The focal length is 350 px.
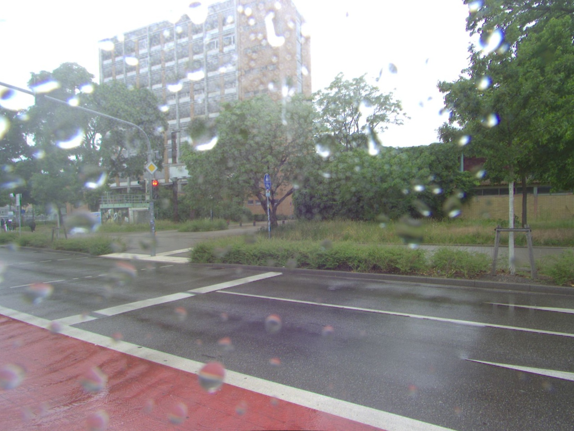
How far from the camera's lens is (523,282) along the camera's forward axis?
7627 mm

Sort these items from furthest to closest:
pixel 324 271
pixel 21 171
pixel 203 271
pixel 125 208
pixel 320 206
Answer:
pixel 21 171
pixel 125 208
pixel 320 206
pixel 203 271
pixel 324 271

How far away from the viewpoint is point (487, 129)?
27.1 feet

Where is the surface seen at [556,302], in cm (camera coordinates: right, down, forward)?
(491, 152, 645)

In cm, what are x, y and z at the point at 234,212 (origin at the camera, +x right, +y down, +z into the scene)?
(-680, -40, 4581)

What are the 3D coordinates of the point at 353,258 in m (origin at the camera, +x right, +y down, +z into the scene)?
(1.85, 1.15, 9.73)

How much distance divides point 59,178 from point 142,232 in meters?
11.1

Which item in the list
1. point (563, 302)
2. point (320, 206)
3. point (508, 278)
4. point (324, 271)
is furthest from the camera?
point (320, 206)

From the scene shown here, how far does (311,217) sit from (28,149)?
36.8m

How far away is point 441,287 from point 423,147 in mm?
20203

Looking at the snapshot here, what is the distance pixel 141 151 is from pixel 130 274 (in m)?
38.9

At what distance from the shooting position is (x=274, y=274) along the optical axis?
10.0 metres

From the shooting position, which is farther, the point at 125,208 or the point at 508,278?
the point at 125,208

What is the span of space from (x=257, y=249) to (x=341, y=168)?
8477 millimetres

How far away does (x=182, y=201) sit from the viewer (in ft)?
153

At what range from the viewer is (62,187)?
20.4 m

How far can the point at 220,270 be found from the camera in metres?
11.6

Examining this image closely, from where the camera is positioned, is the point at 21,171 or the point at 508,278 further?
the point at 21,171

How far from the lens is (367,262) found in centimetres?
955

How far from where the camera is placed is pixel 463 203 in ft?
83.5

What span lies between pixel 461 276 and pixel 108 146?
143ft

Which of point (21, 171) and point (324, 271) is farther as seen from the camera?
point (21, 171)

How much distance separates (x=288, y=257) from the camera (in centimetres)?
1071
